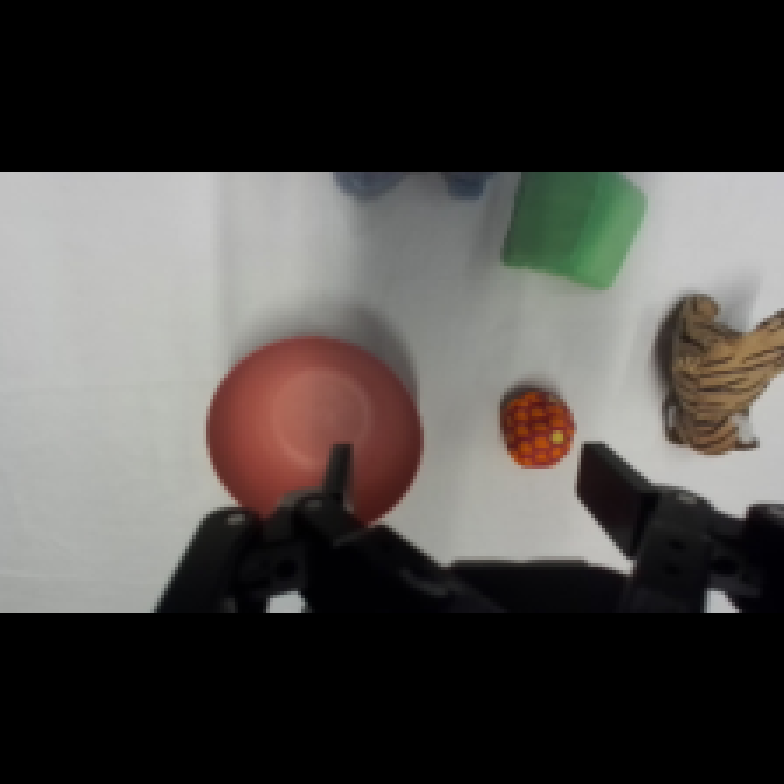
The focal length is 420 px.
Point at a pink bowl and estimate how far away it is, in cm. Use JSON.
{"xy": [274, 421], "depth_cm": 39.8}
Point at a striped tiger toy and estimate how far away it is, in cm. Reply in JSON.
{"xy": [719, 372], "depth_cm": 32.5}
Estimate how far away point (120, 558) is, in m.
0.440
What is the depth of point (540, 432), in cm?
35.8
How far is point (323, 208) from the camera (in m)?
0.348
